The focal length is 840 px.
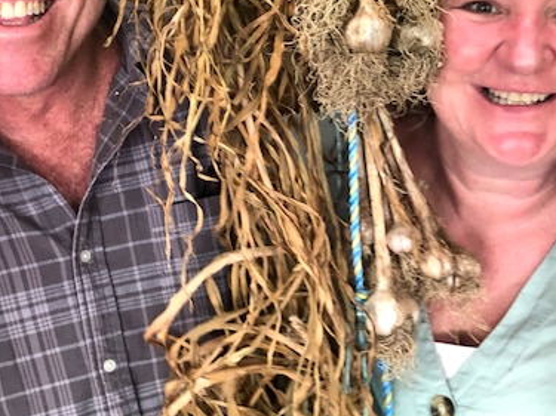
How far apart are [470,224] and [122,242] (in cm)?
40

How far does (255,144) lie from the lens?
76cm

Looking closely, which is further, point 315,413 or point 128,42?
point 128,42

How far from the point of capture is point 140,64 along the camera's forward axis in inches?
36.4

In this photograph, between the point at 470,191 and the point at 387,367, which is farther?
the point at 470,191

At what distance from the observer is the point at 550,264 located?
936 millimetres

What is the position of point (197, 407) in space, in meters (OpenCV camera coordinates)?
(-0.08, 0.19, 0.82)

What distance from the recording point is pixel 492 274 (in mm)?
978

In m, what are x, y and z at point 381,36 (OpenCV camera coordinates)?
(0.09, -0.15, 0.70)

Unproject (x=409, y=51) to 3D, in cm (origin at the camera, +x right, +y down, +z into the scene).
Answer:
(12, -14, 74)

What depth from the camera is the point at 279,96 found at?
2.62 ft

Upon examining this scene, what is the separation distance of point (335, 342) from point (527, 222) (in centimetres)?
29

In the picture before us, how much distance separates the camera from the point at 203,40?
2.41 ft

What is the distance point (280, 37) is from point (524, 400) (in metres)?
0.46

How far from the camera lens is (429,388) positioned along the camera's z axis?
0.92m

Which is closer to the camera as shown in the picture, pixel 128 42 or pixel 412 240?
pixel 412 240

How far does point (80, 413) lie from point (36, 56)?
1.24 feet

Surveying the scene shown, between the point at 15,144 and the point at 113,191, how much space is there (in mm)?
134

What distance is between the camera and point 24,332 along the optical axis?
0.89 metres

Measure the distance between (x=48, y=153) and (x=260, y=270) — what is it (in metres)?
0.30

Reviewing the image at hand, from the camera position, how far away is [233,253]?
798 mm
